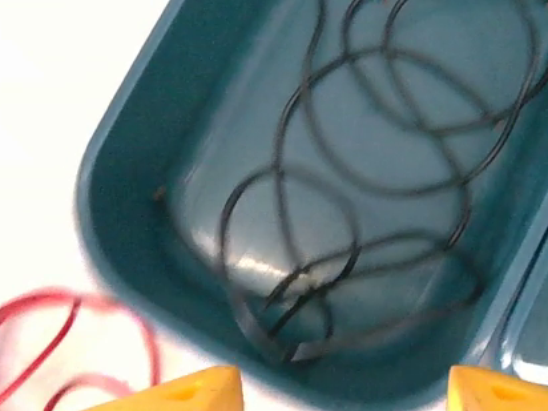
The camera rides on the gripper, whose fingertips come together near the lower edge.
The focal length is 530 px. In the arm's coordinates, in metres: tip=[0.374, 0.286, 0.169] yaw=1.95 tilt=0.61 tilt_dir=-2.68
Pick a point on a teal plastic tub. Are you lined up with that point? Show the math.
Teal plastic tub: at (136, 136)
Going straight down, the gripper lands at: (361, 321)
Error right in the picture ~ -0.089 m
Error up in the picture ~ 0.077 m
Picture right, in the arm's axes = (cos(yaw), sin(yaw)) = (cos(1.95), sin(1.95)) = (-0.370, 0.929)
Picture up, in the arm's axes = (-sin(yaw), cos(yaw)) = (-0.929, -0.370)
Move = error right * picture right + error up * picture up = -0.089 * (-0.370, 0.929) + 0.077 * (-0.929, -0.370) = (-0.039, -0.111) m
New position = tip + move = (0.374, 0.286) + (-0.039, -0.111) = (0.335, 0.175) m
Distance to move = sqrt((-0.039)**2 + (-0.111)**2) = 0.118 m
Lined up (within 0.02 m)? 0.118 >= 0.02, so no
